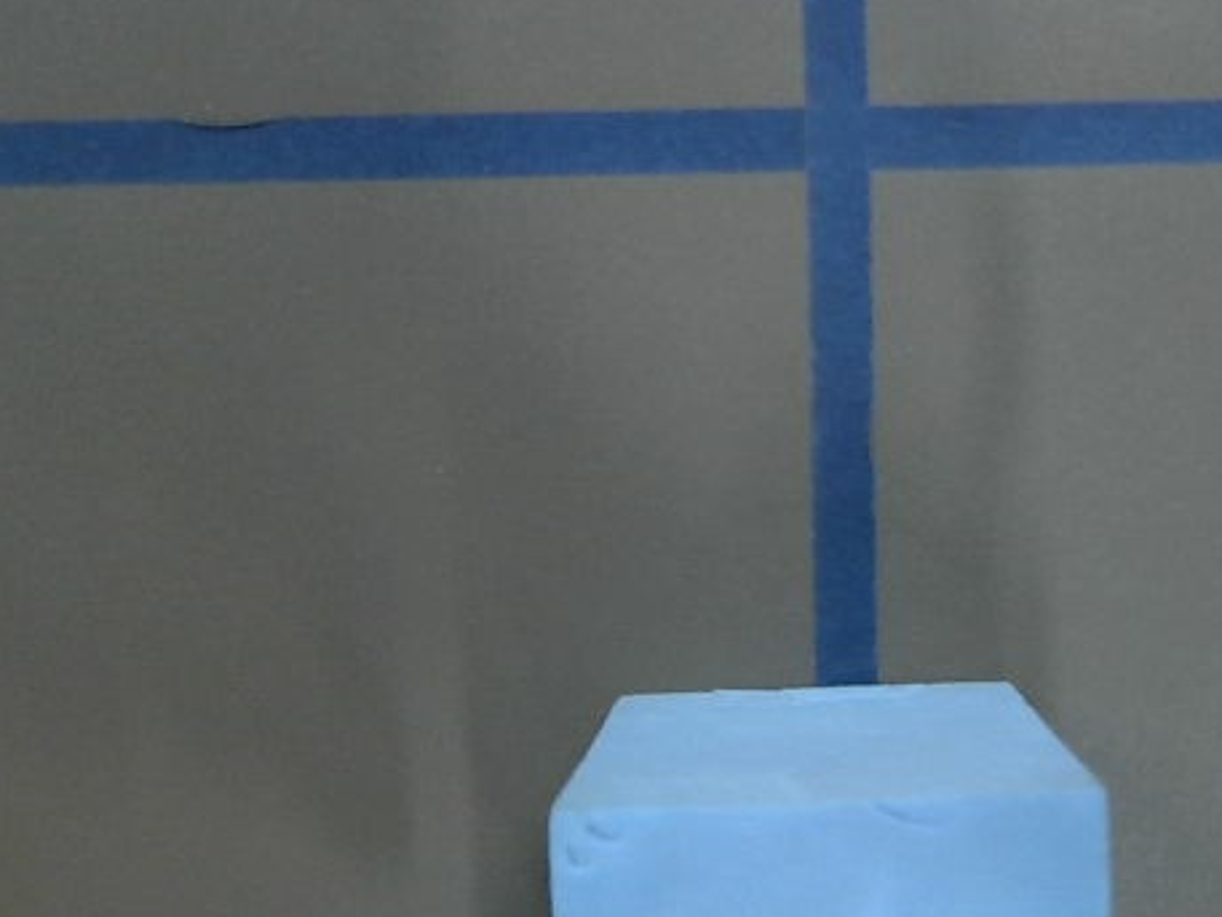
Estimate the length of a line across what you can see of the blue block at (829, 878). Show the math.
Physical size ≈ 6.0 cm
Endpoints: (552, 878), (1108, 878)
Size in the image = 1108 − 552 = 556 px
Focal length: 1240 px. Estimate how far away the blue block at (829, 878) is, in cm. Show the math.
Depth = focal length × physical size ÷ size in the image = 1240 × 6.0 ÷ 556 = 13.4 cm
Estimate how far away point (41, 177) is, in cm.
18.9
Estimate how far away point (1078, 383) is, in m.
0.193
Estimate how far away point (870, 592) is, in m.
0.193
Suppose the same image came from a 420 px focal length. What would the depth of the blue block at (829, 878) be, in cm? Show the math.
Depth = focal length × physical size ÷ size in the image = 420 × 6.0 ÷ 556 = 4.5 cm
